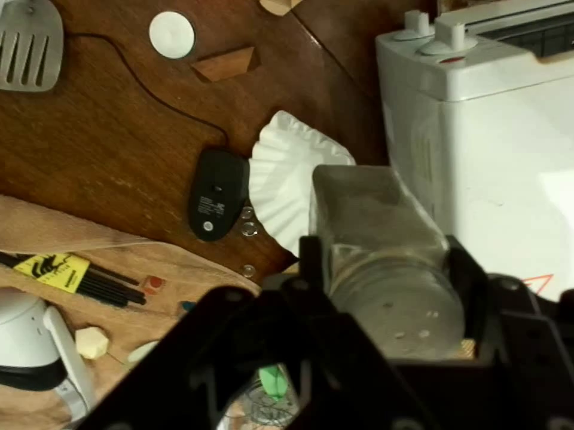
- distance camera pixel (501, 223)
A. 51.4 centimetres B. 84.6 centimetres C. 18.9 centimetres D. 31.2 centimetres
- D
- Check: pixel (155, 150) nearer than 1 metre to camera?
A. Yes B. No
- A
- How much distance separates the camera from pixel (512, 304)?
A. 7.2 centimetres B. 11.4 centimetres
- B
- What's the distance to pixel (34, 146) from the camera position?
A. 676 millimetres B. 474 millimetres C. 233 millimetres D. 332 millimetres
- B
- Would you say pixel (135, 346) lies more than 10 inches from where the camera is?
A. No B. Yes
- B
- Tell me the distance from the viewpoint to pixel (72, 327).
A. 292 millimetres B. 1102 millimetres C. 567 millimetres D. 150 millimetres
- C
